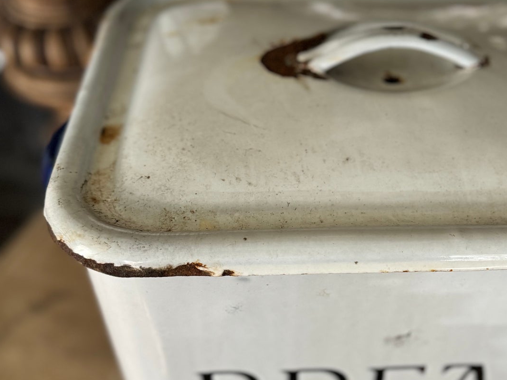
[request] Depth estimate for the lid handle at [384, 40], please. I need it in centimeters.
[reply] It's roughly 53.7 cm from the lens.
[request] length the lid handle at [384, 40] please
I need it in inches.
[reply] I'd guess 3.9 in.
